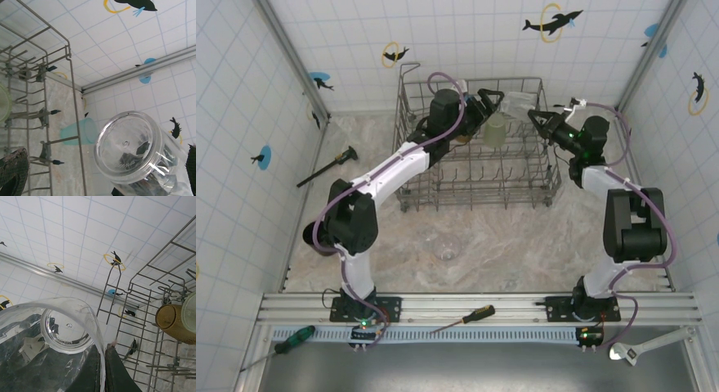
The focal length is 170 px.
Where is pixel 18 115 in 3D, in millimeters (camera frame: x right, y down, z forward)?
(-183, 40, 386)

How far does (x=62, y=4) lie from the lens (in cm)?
35.5

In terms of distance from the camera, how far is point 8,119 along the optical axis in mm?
353

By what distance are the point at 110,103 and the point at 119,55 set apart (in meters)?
0.224

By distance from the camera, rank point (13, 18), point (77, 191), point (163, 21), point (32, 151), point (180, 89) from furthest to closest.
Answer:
point (180, 89) > point (77, 191) > point (163, 21) > point (32, 151) > point (13, 18)

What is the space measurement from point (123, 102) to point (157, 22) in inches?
13.27

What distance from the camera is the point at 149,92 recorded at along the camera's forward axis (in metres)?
0.645

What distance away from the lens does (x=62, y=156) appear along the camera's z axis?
0.501 metres

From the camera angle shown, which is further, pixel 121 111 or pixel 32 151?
pixel 121 111

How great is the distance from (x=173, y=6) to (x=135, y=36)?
0.124 metres

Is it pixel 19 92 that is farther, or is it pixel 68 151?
pixel 68 151

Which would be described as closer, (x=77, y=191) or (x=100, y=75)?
(x=77, y=191)

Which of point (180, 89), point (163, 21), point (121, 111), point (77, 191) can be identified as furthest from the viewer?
point (121, 111)

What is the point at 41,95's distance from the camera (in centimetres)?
49.9

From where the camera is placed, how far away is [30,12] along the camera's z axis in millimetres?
363

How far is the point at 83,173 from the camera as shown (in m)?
0.305

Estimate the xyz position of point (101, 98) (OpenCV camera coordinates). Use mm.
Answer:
(18, 4, 743)

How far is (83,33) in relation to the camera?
44.6 cm

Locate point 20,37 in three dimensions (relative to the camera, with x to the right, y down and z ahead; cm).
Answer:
(-19.4, -15.1, 42.1)

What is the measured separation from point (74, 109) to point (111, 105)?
6.60 inches

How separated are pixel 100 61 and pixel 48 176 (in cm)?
39.5

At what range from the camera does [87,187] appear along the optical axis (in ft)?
1.827

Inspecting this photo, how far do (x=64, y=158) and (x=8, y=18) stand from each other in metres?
0.393
